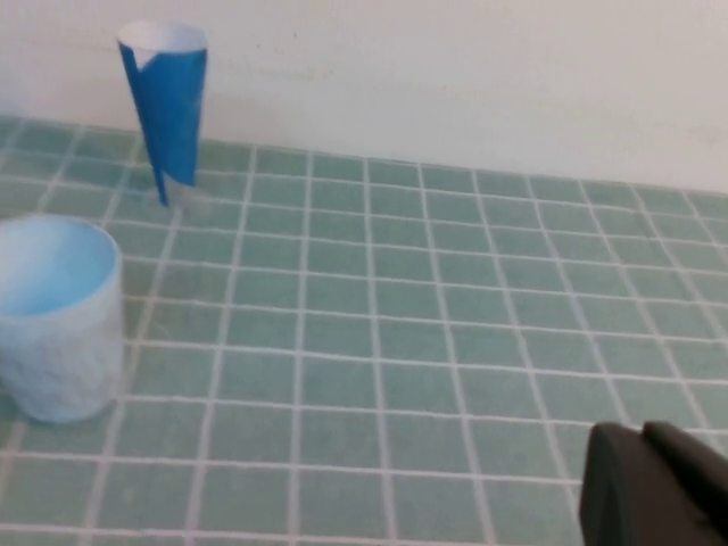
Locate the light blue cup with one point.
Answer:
(56, 313)

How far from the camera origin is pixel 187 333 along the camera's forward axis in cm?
41.3

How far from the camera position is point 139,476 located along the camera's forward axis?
1.123 ft

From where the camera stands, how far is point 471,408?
392mm

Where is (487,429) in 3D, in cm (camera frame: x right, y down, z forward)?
(7.3, 8.1, 38.3)

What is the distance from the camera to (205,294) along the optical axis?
44.0 cm

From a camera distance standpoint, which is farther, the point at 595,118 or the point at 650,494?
the point at 595,118

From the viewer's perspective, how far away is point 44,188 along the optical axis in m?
0.505

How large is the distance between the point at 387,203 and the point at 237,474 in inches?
10.48

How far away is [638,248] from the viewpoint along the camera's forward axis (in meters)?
0.531

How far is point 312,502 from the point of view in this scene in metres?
0.340

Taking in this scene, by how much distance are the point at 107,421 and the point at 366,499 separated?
0.142 metres

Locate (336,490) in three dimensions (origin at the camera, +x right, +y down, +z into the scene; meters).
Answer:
(-0.010, 0.104, 0.345)

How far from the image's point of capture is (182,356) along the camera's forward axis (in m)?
0.401

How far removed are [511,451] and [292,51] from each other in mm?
346

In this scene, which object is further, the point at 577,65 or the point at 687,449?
the point at 577,65

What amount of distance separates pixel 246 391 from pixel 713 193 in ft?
1.495

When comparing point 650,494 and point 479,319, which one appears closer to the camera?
point 650,494
